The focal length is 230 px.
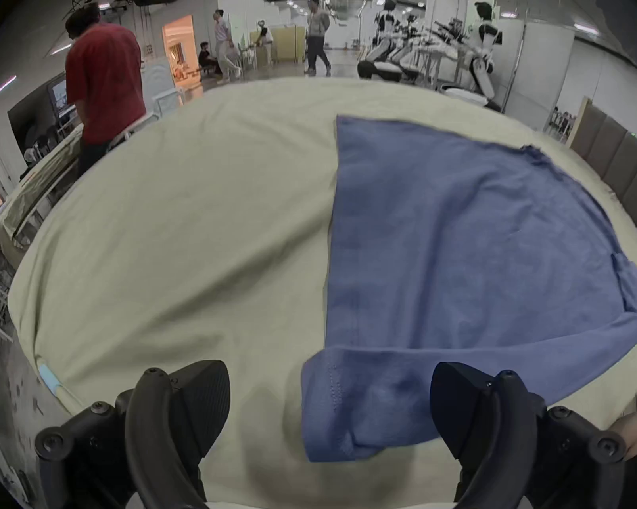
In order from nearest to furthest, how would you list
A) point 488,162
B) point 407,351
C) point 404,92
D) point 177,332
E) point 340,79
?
1. point 407,351
2. point 177,332
3. point 488,162
4. point 404,92
5. point 340,79

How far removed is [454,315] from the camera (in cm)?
13.0

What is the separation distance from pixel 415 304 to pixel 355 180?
0.465 feet

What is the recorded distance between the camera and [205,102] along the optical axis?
59.2 cm

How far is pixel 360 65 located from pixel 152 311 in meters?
4.16

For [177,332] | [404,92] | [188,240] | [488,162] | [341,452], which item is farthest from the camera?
[404,92]

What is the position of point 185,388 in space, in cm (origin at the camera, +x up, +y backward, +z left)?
(-4.6, -6.0, 4.7)

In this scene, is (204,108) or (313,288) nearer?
(313,288)

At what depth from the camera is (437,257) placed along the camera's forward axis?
161 millimetres

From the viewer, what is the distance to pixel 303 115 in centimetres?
38.4

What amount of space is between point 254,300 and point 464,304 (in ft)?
0.48

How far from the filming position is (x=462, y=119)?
44.8 centimetres

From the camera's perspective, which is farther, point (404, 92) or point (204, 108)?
point (404, 92)

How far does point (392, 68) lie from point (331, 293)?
410.0 centimetres

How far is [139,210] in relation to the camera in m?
0.22

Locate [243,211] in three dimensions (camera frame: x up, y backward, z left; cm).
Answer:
(4.1, -20.4, 7.1)

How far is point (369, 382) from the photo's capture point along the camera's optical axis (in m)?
0.10

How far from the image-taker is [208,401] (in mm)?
71

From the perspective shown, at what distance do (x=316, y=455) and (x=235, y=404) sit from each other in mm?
53

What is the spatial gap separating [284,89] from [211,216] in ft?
2.05

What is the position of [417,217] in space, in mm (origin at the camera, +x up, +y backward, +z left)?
(34, -186, -88)

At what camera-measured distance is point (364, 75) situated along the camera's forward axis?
286.5 cm

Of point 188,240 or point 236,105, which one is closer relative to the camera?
point 188,240
